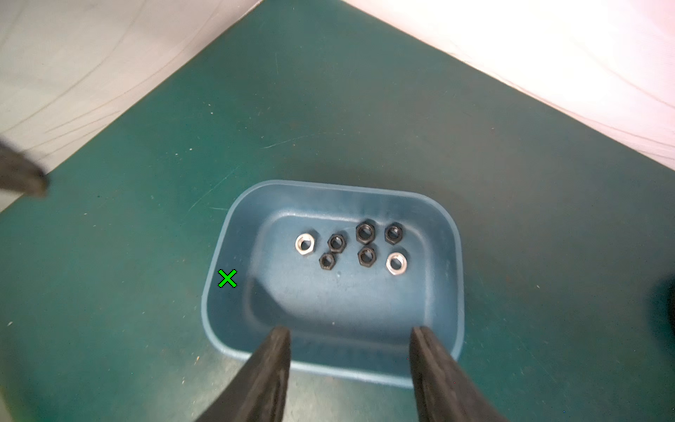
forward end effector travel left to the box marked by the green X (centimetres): 13
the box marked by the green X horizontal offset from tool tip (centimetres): 13 left
